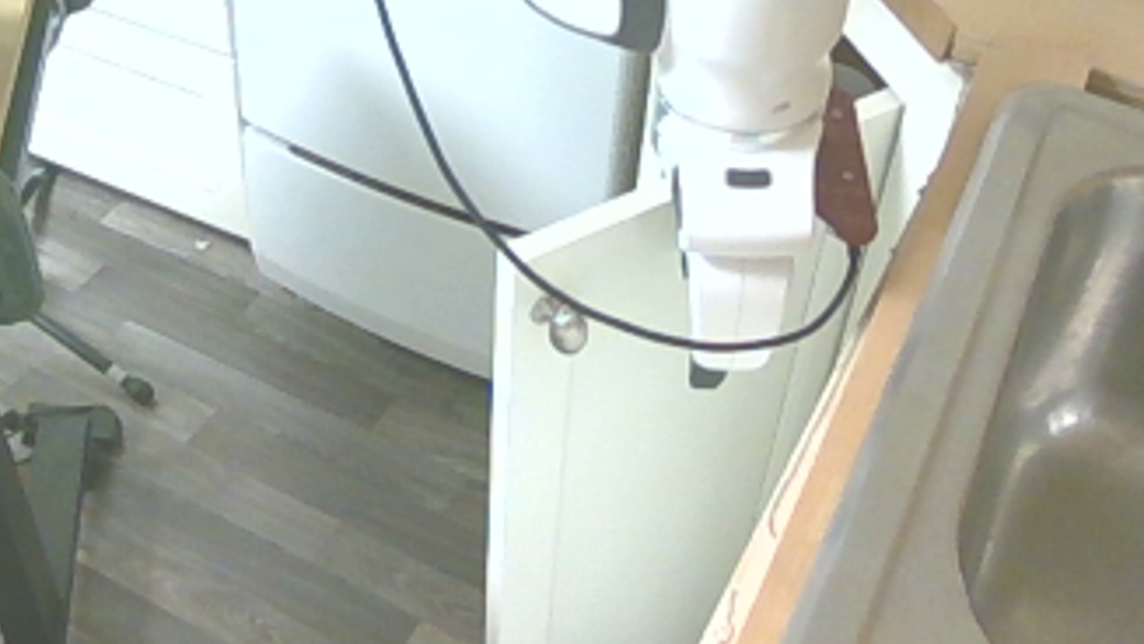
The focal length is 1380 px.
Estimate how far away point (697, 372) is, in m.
0.800
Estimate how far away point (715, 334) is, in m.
0.683
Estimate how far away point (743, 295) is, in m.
0.667
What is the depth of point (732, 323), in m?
0.677
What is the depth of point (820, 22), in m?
0.618
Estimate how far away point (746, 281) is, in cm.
66.5
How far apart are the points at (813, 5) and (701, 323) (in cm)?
17.1
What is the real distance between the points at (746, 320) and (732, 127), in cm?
9.6
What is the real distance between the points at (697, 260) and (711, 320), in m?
0.033
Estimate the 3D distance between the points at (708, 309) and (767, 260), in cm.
3.8
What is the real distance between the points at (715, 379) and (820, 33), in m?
0.265
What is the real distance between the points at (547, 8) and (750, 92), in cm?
10.6
